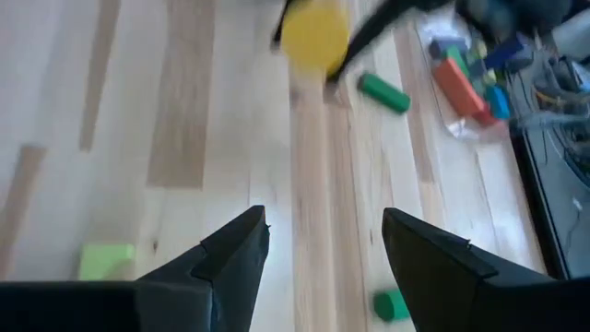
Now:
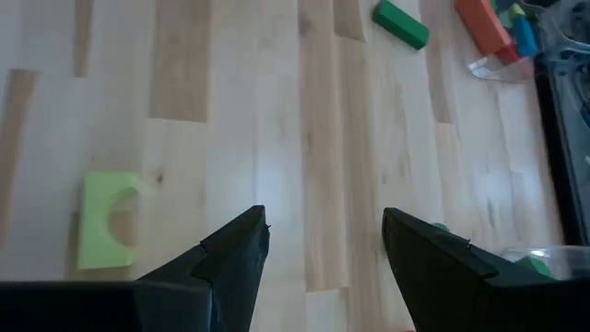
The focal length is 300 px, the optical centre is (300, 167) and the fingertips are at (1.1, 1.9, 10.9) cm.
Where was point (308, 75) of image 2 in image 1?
[298, 141]
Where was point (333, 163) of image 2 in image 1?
[322, 225]
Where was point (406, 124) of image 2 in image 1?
[391, 184]
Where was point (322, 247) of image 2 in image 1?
[312, 311]
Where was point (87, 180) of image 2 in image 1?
[83, 253]
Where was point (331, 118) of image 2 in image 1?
[320, 181]
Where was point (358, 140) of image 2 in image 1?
[346, 202]
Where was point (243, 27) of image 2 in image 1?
[239, 99]
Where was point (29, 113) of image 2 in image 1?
[34, 187]
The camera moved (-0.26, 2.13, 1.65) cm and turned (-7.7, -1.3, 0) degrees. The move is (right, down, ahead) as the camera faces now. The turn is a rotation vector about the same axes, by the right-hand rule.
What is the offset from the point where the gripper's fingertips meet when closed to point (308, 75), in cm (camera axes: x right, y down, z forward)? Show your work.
Match in image 1: (298, 141)
Lens distortion: small
Corrected for the turn = (298, 141) rotated by (7.7, 1.3, 0) degrees = (305, 100)
Disparity in y = 100 - 75 = 25 px
Pixels from centre = 100 - 167 = -67 px
Depth = (focal length · move down - pixels from centre · move ahead) / disparity = (300 · 2.13 - (-67) · 1.65) / 25 = (639 - (-110.55)) / 25 = 749.55 / 25 = 30.0 cm
Right of the camera = (x - centre x) · depth / focal length = (308 - 300) · 30.0 / 300 = 0.8 cm
Down from the camera = (y - centre y) · depth / focal length = (75 - 167) · 30.0 / 300 = -9.2 cm
Offset = (right, down, depth) - fingertips = (0.8, -9.2, 30.0) - (1.1, 1.9, 10.9) = (-0.3, -11.1, 19.1) cm
Between the fingers? no
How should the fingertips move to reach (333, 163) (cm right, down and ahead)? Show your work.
Match in image 1: (322, 225)
Lens distortion: small
Corrected for the turn = (322, 225) rotated by (7.7, 1.3, 0) degrees = (328, 184)
Disparity in y = 184 - 163 = 21 px
Pixels from centre = 184 - 167 = 17 px
Depth = (focal length · move down - pixels from centre · move ahead) / disparity = (300 · 2.13 - 17 · 1.65) / 21 = (639 - 28.05) / 21 = 610.95 / 21 = 29.1 cm
Right of the camera = (x - centre x) · depth / focal length = (333 - 300) · 29.1 / 300 = 3.2 cm
Down from the camera = (y - centre y) · depth / focal length = (163 - 167) · 29.1 / 300 = -0.4 cm
Offset = (right, down, depth) - fingertips = (3.2, -0.4, 29.1) - (1.1, 1.9, 10.9) = (2.1, -2.3, 18.2) cm
Between the fingers? no
